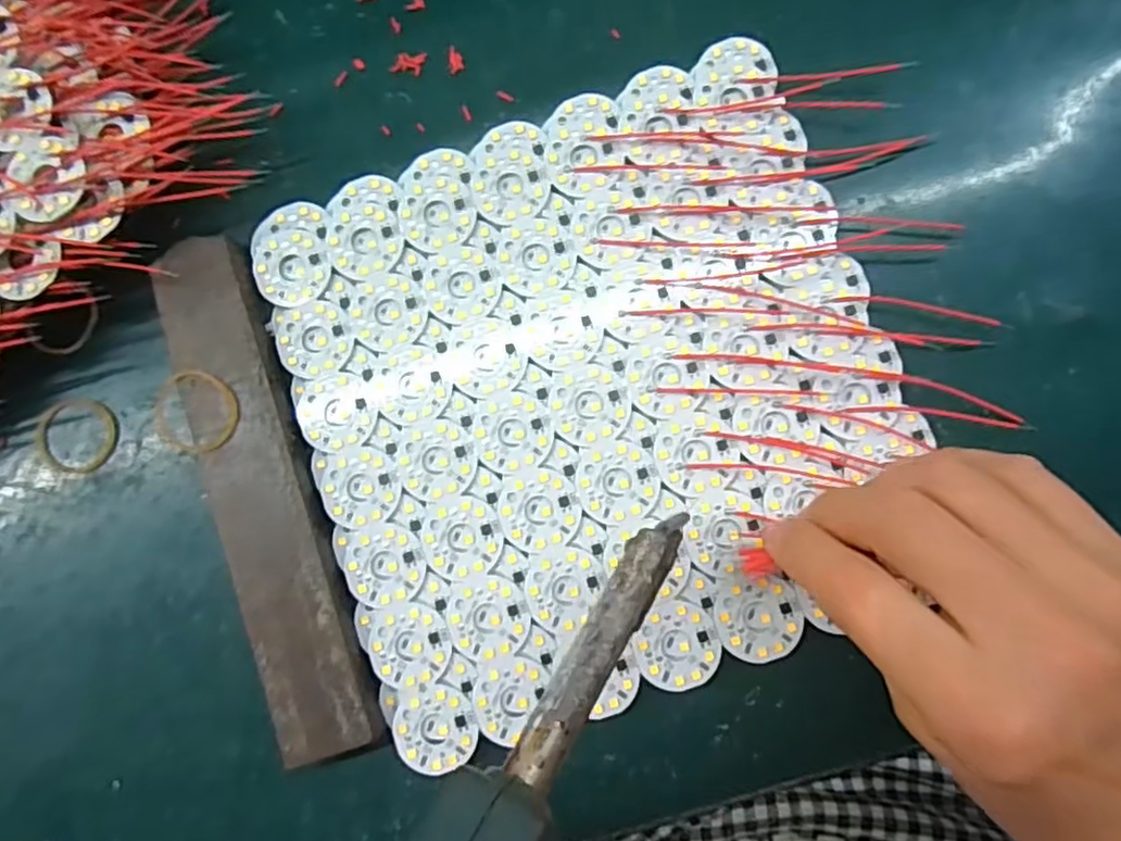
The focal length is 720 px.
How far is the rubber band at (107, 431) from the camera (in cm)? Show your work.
Opposite edges: (34, 437), (119, 437)
Physical size ≈ 3.5 cm
Size in the image = 119 − 34 = 85 px
Depth = focal length × physical size / size in the image = 720 × 3.5 / 85 = 29.6 cm
